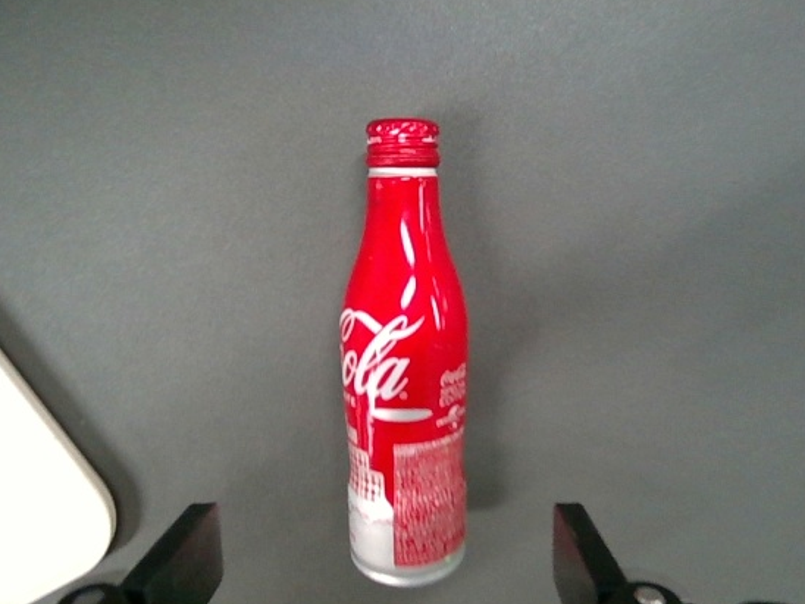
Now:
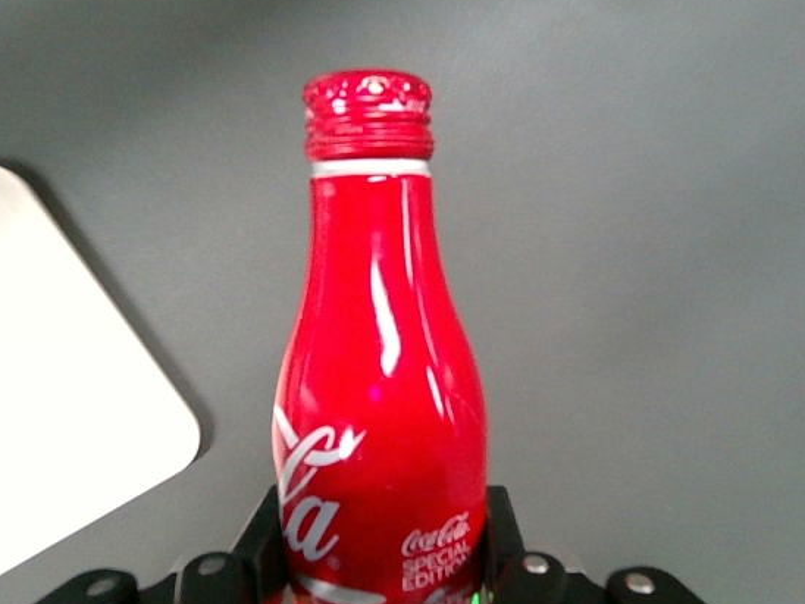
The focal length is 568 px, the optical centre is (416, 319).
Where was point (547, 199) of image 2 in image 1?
[715, 131]
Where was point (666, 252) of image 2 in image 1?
out of view
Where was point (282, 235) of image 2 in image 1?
[246, 194]
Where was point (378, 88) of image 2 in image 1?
moved
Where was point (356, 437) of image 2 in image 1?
moved
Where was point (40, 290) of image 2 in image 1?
out of view
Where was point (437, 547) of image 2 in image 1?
moved
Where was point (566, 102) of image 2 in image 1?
out of view
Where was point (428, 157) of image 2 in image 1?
moved
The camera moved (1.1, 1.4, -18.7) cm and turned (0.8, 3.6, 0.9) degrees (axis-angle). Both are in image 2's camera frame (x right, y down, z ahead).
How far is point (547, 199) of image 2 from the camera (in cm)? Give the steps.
Same point in image 1: (715, 131)
Lens distortion: small
Without the rotation = (715, 131) rotated by (-0.8, -3.6, -0.9) degrees = (667, 141)
Disparity in x = 667 − 547 = 120 px
Pixels from centre = 667 − 416 = 251 px
Depth = (focal length × move right − pixels from centre × move ahead) ÷ disparity = (568 × 1.1 − 251 × (-18.7)) ÷ 120 = (624.8 − (-4693.7)) ÷ 120 = 5318.5 ÷ 120 = 44.3 cm
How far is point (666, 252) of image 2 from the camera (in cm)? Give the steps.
Same point in image 1: out of view, so can't triangulate
Depth ≈ 45.1 cm
